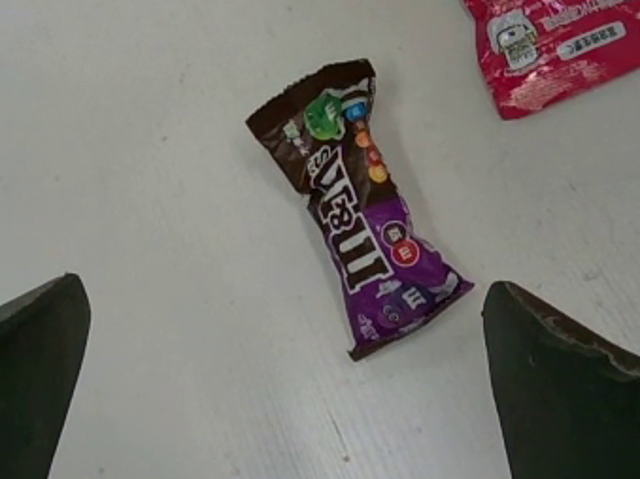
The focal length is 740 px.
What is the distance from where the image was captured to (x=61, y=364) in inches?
5.32

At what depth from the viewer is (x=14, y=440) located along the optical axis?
4.49 inches

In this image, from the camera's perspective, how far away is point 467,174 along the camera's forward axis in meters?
0.339

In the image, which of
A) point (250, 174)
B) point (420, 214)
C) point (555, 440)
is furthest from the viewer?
point (250, 174)

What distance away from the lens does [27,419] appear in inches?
4.71

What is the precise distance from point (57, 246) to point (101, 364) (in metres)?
0.069

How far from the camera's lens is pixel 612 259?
315mm

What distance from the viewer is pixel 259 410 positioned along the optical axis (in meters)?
0.343

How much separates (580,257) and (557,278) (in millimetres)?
13

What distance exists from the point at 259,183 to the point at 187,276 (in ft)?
0.190

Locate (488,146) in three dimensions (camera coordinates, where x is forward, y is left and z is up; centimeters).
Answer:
(33.9, -7.7, 4.3)

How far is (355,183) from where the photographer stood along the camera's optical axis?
0.317m

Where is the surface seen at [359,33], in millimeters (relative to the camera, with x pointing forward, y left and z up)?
(368, -20, 104)

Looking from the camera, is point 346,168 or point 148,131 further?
point 148,131

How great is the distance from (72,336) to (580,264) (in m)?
0.238

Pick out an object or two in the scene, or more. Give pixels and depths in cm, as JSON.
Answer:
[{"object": "pink packet", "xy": [561, 14], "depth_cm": 33.1}]

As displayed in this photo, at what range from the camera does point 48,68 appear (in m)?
0.416

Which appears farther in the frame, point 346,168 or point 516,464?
point 346,168
